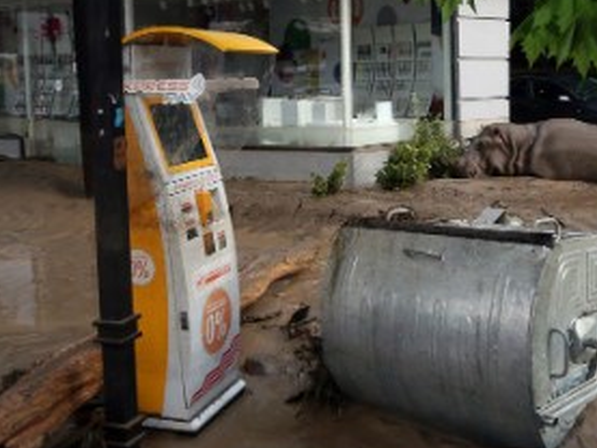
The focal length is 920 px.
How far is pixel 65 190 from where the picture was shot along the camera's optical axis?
12358mm

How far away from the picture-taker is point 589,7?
286 cm

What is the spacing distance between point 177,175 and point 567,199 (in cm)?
635

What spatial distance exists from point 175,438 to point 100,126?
1.44m

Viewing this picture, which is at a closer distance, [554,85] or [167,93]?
[167,93]

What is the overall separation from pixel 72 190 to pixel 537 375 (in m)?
9.84

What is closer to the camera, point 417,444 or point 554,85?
point 417,444

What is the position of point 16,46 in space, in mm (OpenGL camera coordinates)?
(-5004, 3201, -17109)

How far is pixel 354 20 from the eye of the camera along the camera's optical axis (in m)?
12.8

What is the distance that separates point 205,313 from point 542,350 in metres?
1.61

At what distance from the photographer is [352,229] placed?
3926 mm

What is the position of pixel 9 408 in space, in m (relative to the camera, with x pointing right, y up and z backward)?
(-1.09, -0.70, -3.75)

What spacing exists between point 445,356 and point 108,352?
1.38 metres

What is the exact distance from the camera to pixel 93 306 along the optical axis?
7.22 metres

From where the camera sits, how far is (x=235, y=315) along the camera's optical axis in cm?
456

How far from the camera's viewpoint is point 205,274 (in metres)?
4.27

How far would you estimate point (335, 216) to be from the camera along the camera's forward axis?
959cm

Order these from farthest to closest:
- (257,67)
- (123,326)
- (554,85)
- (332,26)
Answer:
(554,85) > (332,26) > (257,67) > (123,326)

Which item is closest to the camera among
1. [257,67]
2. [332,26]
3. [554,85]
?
[257,67]

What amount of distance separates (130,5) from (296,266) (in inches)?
315

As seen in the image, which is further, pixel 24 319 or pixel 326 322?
pixel 24 319

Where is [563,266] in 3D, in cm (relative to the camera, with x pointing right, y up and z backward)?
(98, -16, -334)

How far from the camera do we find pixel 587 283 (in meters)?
3.55
